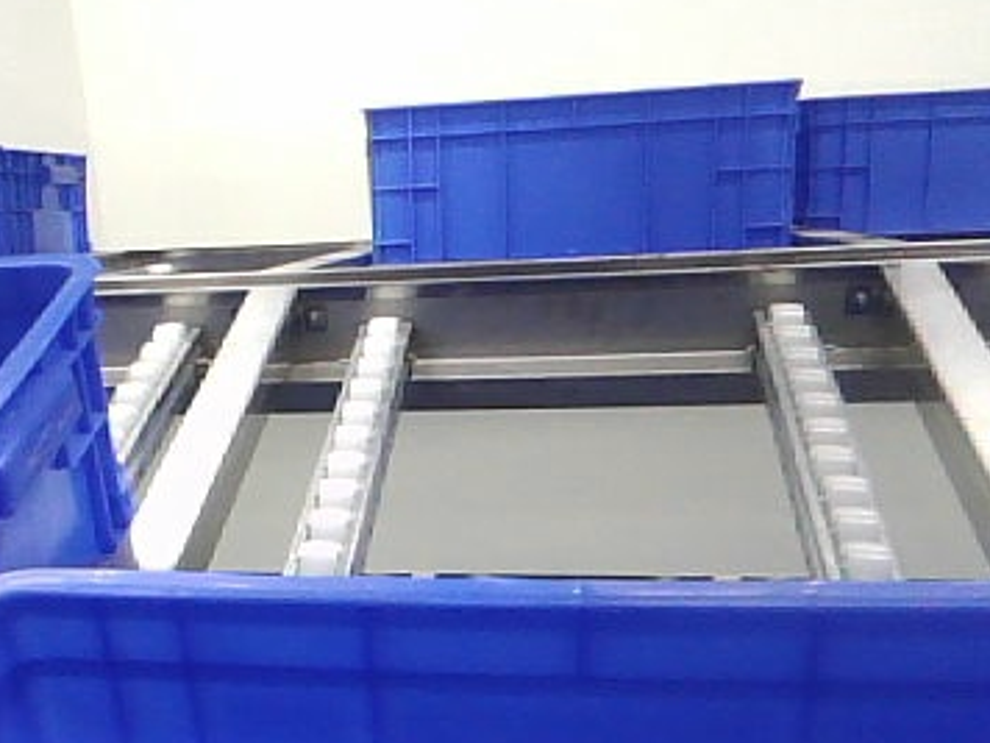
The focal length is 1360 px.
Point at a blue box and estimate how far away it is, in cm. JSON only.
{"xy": [688, 168], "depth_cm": 128.8}
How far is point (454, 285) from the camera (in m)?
1.030
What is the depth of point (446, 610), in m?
0.434
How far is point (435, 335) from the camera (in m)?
1.046
